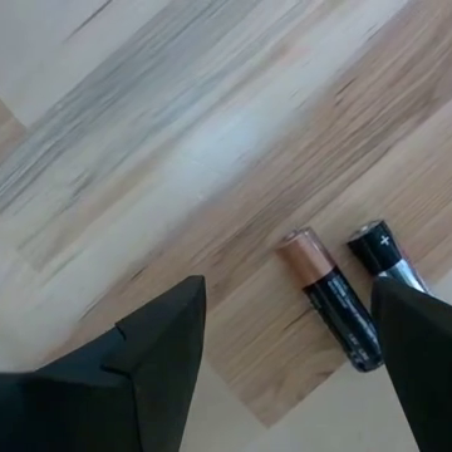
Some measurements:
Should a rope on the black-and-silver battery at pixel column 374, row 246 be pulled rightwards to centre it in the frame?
No.
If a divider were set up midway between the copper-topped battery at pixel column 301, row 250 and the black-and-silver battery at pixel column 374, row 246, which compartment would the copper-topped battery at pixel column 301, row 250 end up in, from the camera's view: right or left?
Left.
